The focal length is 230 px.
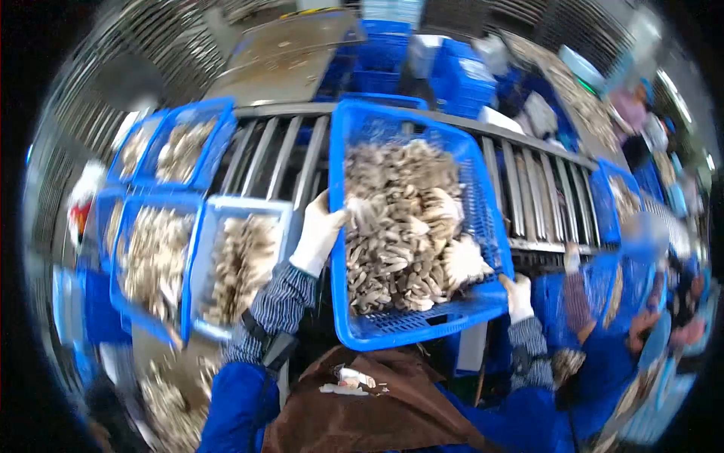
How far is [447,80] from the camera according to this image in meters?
1.59

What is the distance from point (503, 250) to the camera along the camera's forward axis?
564 millimetres

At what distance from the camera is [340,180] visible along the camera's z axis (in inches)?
17.68

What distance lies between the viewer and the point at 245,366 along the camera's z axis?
10.02 inches

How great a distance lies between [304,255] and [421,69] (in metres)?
2.38

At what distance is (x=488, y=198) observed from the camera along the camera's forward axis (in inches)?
25.42

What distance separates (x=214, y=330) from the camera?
0.47 meters

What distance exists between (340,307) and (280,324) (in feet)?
0.35

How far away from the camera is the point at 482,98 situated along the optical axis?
141.2 centimetres

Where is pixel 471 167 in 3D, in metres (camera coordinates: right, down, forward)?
(0.339, -0.208, 0.747)

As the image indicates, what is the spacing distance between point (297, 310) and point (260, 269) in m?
0.25

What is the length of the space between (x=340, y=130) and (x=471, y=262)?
1.518 feet

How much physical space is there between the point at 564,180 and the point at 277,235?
1295 mm

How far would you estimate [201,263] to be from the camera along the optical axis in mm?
537

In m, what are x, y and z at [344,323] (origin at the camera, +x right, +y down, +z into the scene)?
(-0.052, 0.167, 0.370)

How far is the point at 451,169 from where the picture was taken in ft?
2.15

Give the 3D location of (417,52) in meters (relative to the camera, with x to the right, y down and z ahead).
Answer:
(0.420, -1.708, 1.768)

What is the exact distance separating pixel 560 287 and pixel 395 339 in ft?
2.89
